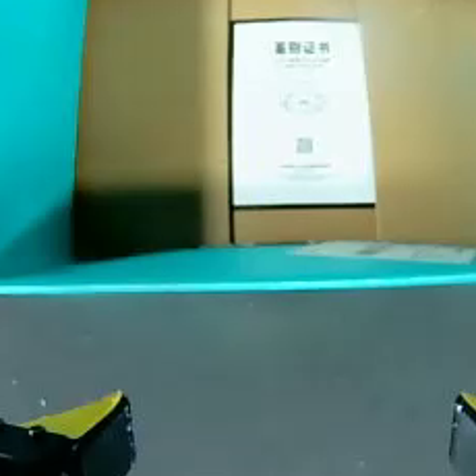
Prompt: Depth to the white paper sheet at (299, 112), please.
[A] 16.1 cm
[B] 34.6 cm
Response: B

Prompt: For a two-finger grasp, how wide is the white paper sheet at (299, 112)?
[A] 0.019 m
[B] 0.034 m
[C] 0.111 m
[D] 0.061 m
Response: C

